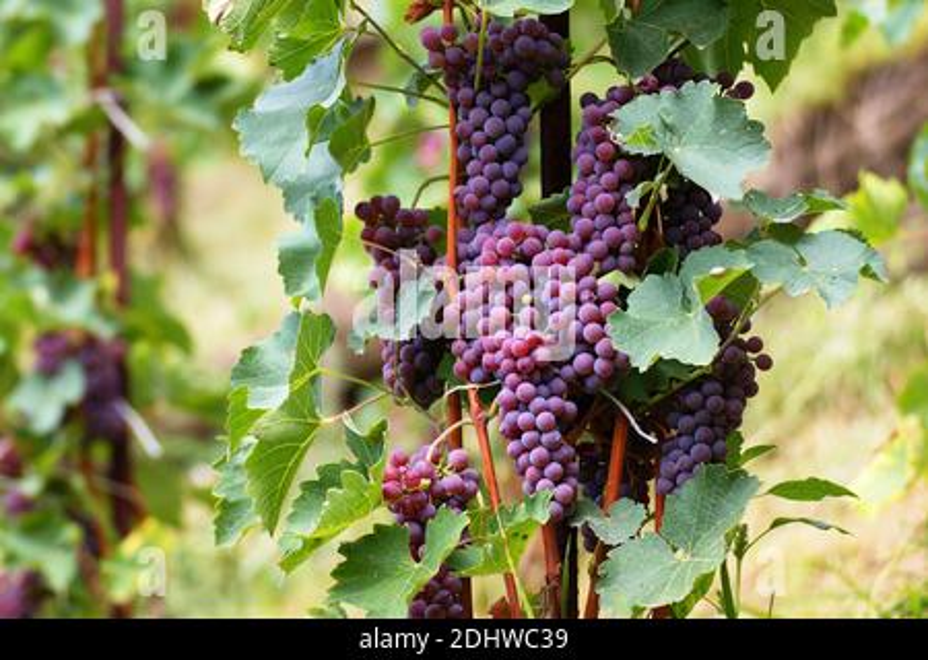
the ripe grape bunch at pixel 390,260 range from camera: 1349 mm
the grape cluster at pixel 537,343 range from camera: 1269 mm
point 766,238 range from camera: 1291 mm
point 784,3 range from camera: 1376 mm
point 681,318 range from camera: 1238 mm
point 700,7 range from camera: 1305 mm
